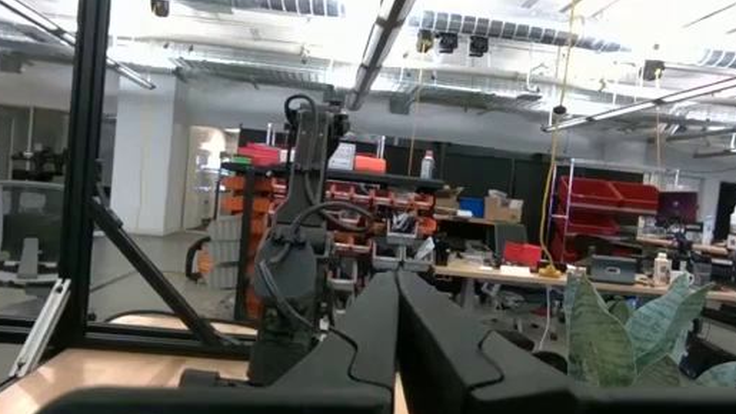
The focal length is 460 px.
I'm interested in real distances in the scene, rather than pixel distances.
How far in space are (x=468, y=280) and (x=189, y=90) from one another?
3.71 metres

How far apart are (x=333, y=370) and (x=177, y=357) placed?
71.5cm

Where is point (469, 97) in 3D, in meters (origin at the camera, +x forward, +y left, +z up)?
(4.709, -1.018, 1.104)

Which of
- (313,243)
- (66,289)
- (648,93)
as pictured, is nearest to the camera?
(313,243)

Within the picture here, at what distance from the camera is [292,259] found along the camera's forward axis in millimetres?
432

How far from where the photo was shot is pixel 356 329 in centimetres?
7.4

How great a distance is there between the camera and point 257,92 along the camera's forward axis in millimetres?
4892

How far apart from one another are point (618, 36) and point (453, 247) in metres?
2.34

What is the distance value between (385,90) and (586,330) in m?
4.51

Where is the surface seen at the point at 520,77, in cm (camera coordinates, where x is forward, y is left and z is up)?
(443.3, -144.4, 122.6)

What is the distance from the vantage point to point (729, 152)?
15.304 feet

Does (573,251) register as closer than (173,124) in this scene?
Yes

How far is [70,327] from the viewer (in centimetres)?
67.3

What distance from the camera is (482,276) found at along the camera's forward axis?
2326 mm

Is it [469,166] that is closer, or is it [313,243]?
[313,243]

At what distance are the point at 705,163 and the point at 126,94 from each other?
6.02 m

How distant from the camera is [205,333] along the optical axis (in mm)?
706

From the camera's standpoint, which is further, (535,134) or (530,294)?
(535,134)

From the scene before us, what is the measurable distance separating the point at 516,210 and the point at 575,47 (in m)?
1.56

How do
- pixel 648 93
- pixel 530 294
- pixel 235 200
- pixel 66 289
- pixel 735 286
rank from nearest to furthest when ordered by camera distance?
pixel 66 289
pixel 235 200
pixel 735 286
pixel 530 294
pixel 648 93

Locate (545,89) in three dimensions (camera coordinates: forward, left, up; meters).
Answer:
(4.519, -1.704, 1.138)

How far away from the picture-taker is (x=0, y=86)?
167.04 inches

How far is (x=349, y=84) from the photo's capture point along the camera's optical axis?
467.3 centimetres
